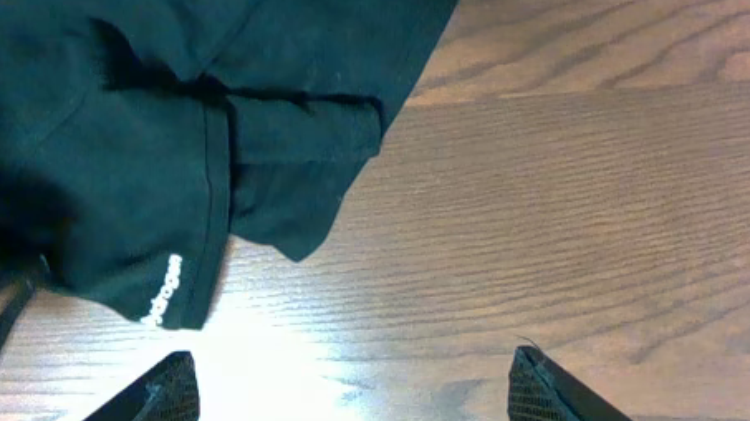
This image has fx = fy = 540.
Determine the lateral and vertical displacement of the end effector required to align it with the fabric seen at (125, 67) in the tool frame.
The move is 14.3 cm to the left and 0.4 cm up.
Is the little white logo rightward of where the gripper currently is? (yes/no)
No
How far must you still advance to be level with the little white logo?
21.1 cm.
